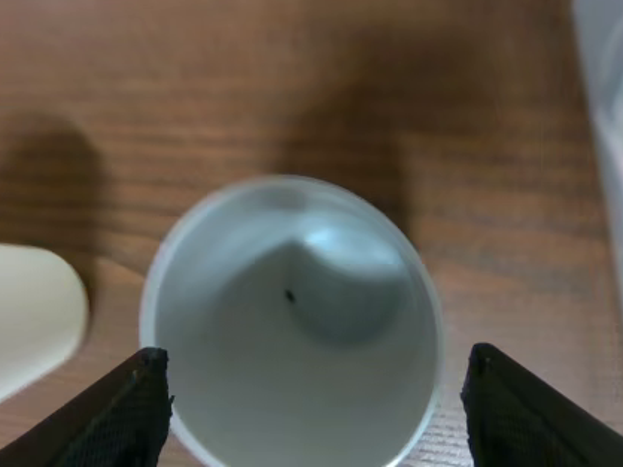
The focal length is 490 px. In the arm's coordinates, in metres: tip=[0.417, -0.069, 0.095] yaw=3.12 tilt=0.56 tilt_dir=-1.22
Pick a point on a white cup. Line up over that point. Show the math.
White cup: pixel (291, 315)
Spot straight below the gripper: (359, 301)
Offset right in the image ≈ -0.027 m
Offset up in the image ≈ -0.007 m
Image right, in the arm's axes = (cos(yaw), sin(yaw)) = (cos(3.12), sin(3.12)) = (-1.000, 0.022)
Image up, in the arm's axes = (-sin(yaw), cos(yaw)) = (-0.022, -1.000)
Move = offset right × image right + offset up × image up = -0.027 × (-1.000, 0.022) + (-0.007) × (-0.022, -1.000) = (0.027, 0.006) m
Goal = tip + move = (0.417, -0.069) + (0.027, 0.006) = (0.444, -0.063) m
Length of the move = √(0.027² + 0.006²) = 0.028 m
Lined up before moving (within 0.02 m)? 0.028 ≥ 0.02, so no
